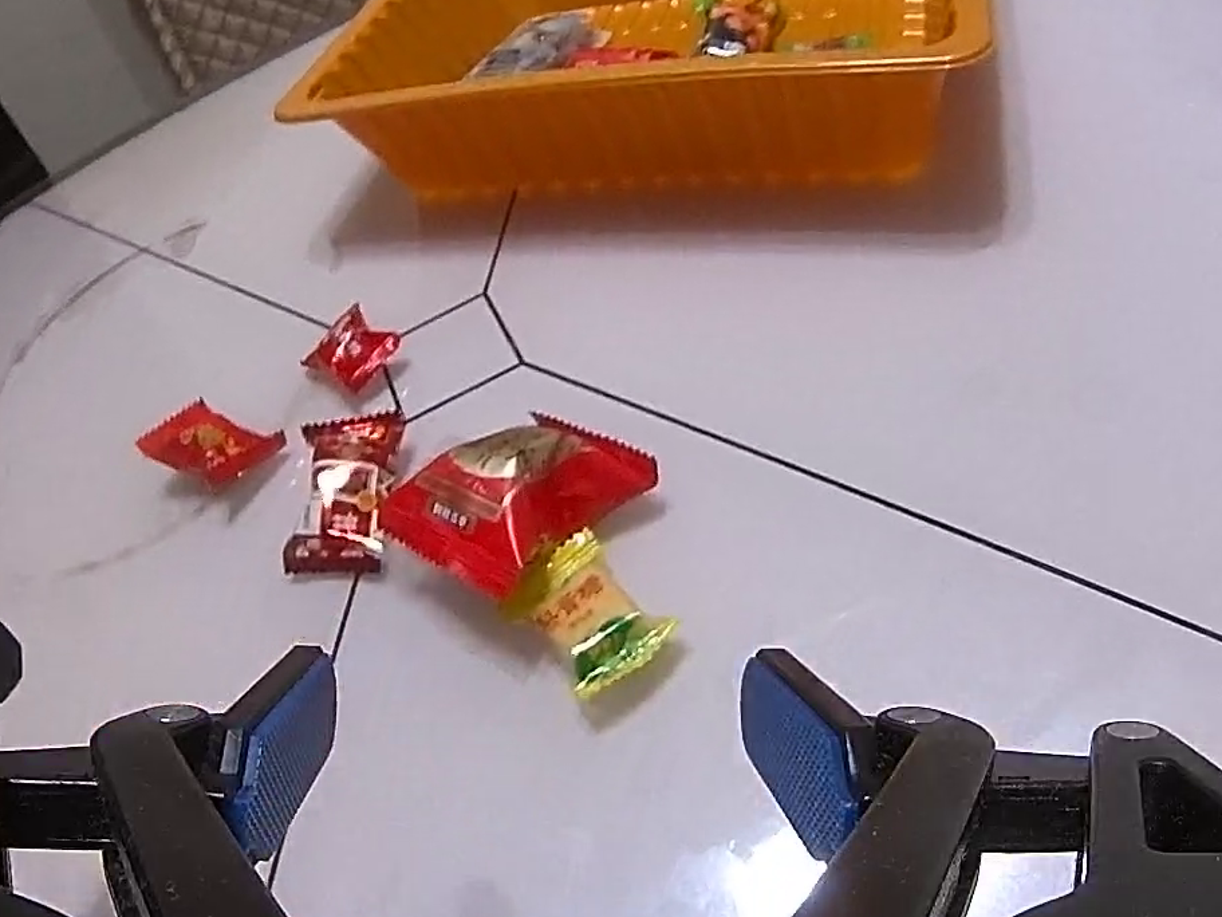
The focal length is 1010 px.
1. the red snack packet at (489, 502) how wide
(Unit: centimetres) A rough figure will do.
3
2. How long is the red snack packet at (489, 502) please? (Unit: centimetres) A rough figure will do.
6
